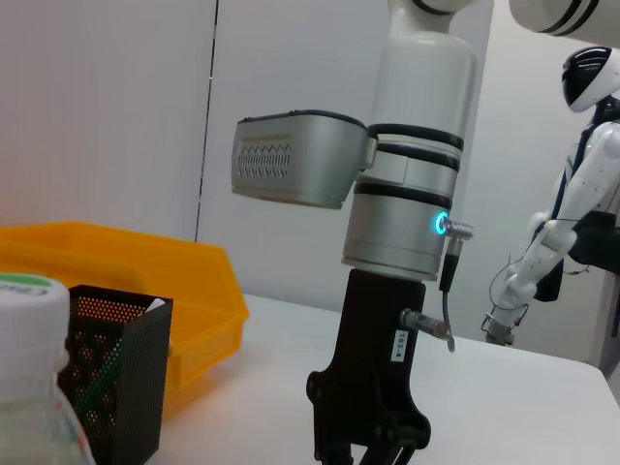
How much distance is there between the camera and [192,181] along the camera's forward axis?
0.914 meters

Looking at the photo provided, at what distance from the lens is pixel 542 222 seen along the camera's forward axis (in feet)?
6.911

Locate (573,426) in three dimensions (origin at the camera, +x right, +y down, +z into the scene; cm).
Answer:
(25.8, 18.3, 56.9)

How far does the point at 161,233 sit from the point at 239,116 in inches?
8.58

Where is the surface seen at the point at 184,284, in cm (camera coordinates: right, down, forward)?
(-11.8, 4.9, 58.7)

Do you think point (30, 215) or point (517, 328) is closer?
point (30, 215)

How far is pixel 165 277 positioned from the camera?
594 millimetres

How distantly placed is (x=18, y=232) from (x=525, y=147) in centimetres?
226.2

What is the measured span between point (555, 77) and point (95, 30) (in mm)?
2184

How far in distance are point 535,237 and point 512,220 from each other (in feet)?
1.913

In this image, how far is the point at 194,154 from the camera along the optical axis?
35.73 inches

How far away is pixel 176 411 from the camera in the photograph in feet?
1.624

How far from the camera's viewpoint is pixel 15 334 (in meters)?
0.134

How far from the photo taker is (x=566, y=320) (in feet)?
8.232

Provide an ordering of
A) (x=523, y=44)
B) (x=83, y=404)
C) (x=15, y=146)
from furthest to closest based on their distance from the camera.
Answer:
(x=523, y=44), (x=15, y=146), (x=83, y=404)

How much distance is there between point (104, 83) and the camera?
68.8 centimetres

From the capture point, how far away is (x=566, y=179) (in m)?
1.991

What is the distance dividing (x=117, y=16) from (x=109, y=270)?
1.218 ft

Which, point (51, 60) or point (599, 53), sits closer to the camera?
point (51, 60)

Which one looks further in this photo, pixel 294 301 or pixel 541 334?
pixel 541 334

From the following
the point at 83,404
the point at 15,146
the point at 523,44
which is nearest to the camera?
the point at 83,404

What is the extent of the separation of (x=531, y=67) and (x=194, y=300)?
88.09 inches

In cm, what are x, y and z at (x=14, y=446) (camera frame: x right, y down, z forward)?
(-6.8, 5.0, 14.1)
